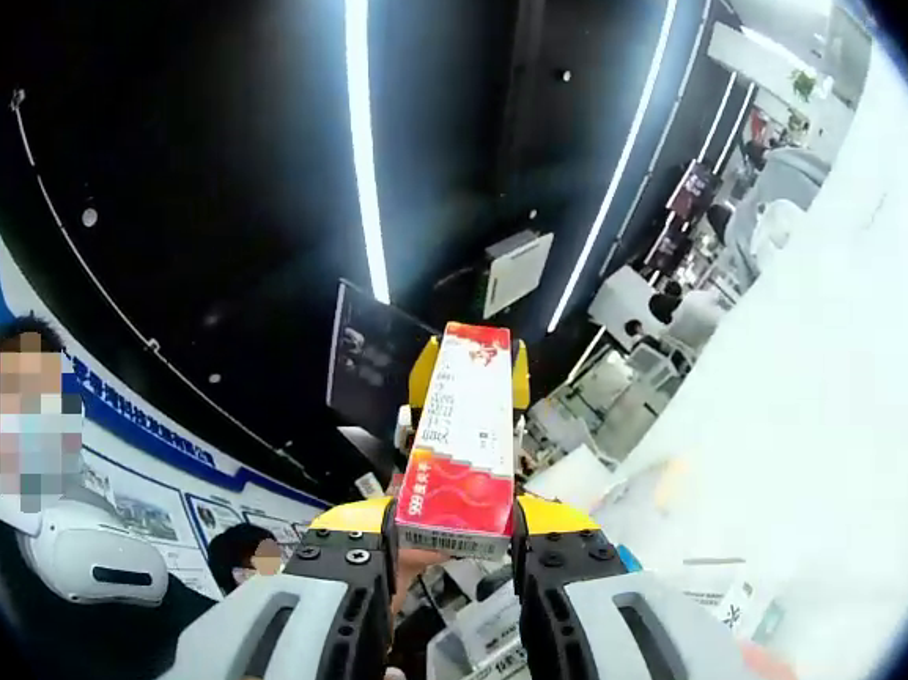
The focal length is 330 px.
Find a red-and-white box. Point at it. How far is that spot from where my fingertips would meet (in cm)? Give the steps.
Where the fingertips would meet: pixel (482, 489), depth: about 12.8 cm
Red-and-white box: pixel (455, 498), depth: about 10.8 cm
Forward = object depth - fingertip depth = 10.8 - 12.8 = -2.0 cm
Right of the fingertips: about -1.1 cm
Down from the fingertips: about -0.5 cm
Distance = sqrt(forward^2 + right^2 + down^2) = sqrt((-2.0)^2 + (-1.1)^2 + (-0.5)^2) = 2.3 cm
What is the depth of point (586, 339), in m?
6.119
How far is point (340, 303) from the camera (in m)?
0.907
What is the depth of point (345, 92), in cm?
125.0
